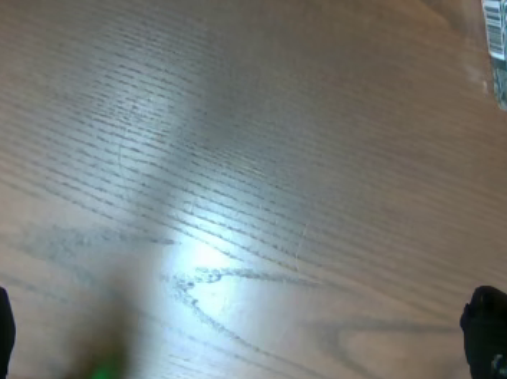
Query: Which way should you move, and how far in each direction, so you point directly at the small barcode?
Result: 13.1 cm to the right and 3.5 cm up in the gripper's frame.
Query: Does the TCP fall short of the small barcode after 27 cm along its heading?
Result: No.
